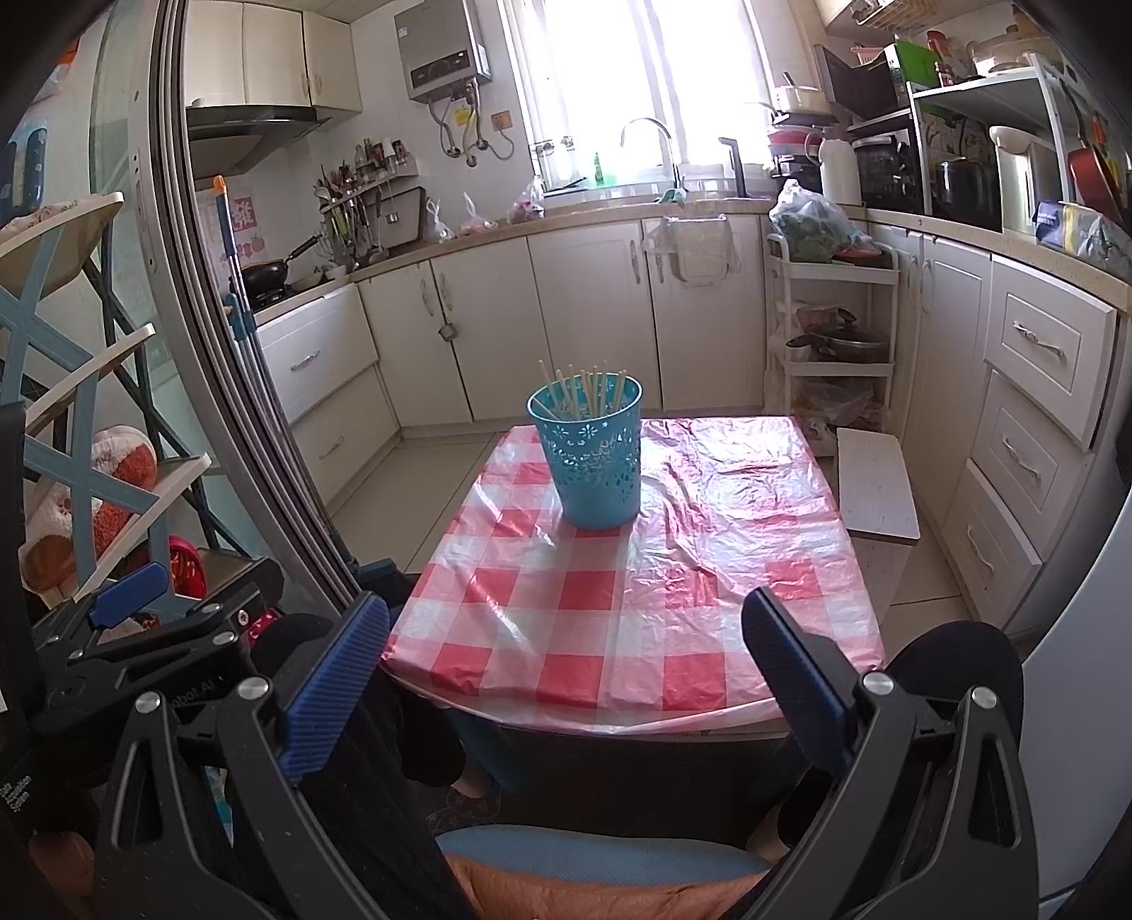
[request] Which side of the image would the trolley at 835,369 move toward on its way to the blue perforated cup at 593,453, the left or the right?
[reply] left
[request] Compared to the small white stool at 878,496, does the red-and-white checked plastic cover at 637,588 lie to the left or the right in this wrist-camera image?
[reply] left
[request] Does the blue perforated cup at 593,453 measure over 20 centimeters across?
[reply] No.
